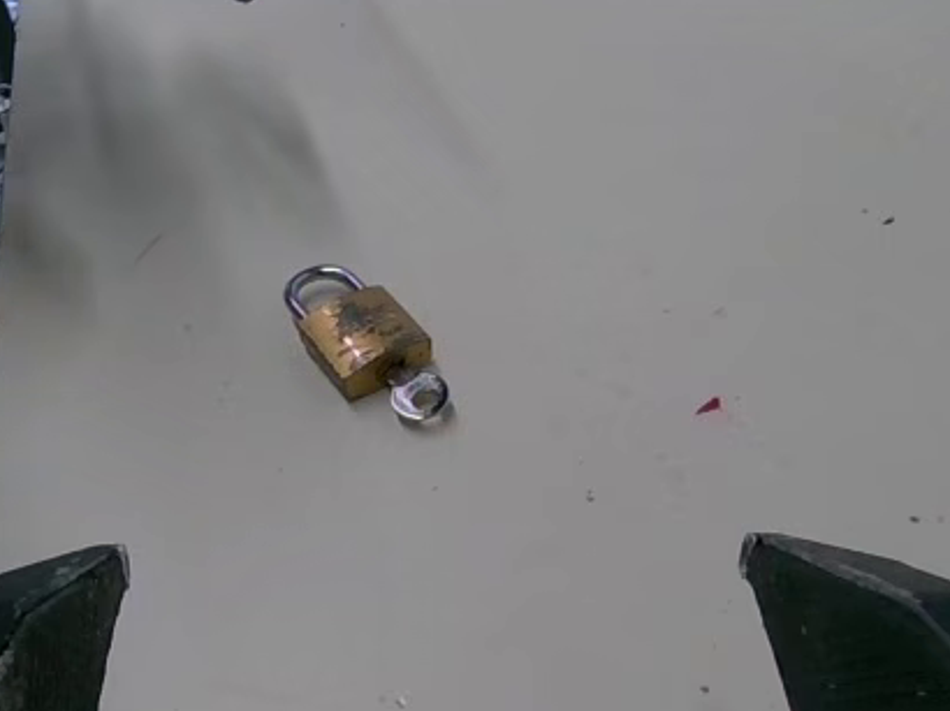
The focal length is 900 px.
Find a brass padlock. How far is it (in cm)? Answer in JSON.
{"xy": [364, 341], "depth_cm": 18.3}
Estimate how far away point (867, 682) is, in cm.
7.8
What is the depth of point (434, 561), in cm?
16.8
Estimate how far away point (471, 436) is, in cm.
18.3
